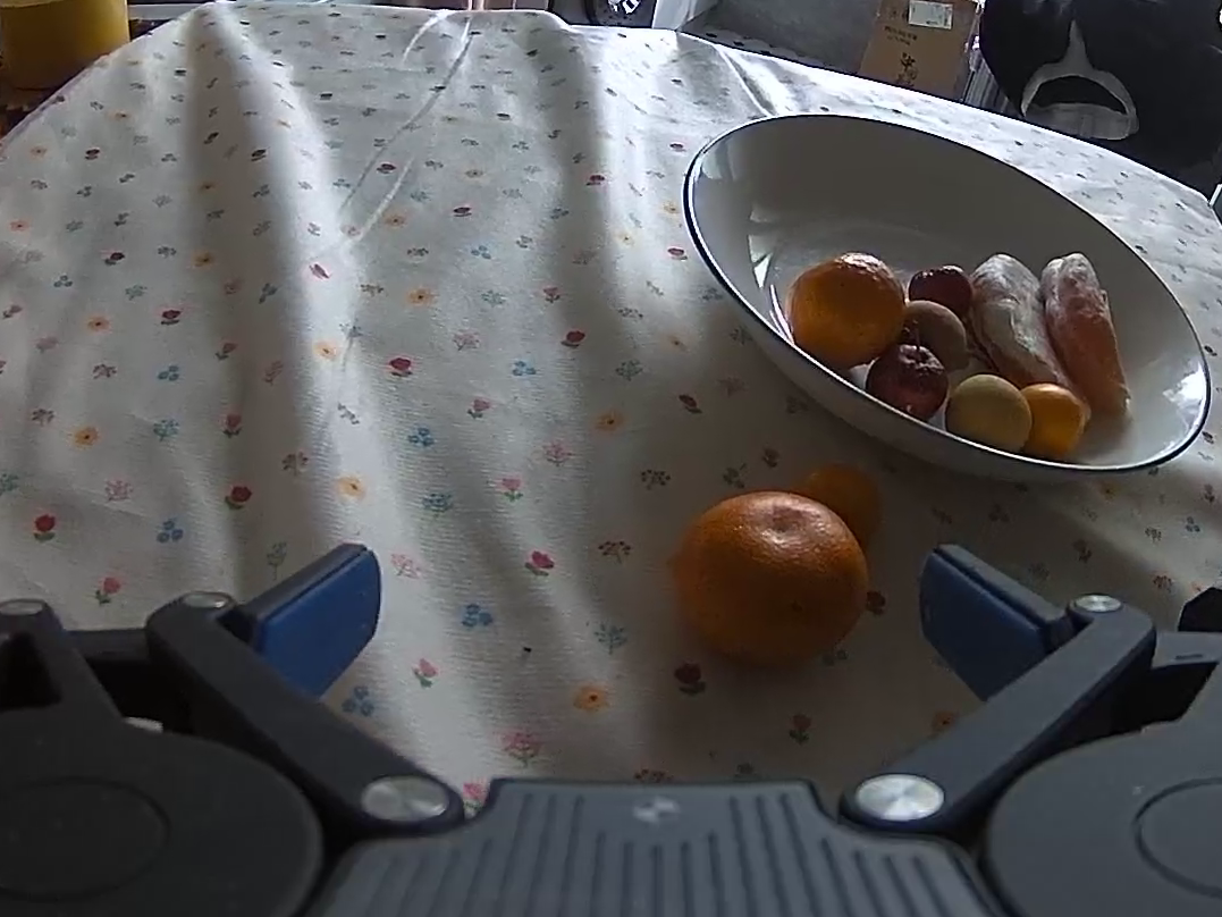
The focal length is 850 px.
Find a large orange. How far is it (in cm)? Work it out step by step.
Location: (768, 577)
Opposite edges: (674, 578), (867, 578)
Apparent size = 867 - 674 = 193 px
Physical size: about 4.4 cm
Depth = focal length * physical size / apparent size = 850 * 4.4 / 193 = 19.4 cm
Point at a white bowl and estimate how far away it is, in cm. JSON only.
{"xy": [823, 162], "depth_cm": 34.3}
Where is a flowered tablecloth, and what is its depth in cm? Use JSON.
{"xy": [233, 321], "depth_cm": 24.3}
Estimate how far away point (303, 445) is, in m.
0.204
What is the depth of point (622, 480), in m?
0.227
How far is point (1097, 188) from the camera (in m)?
0.471
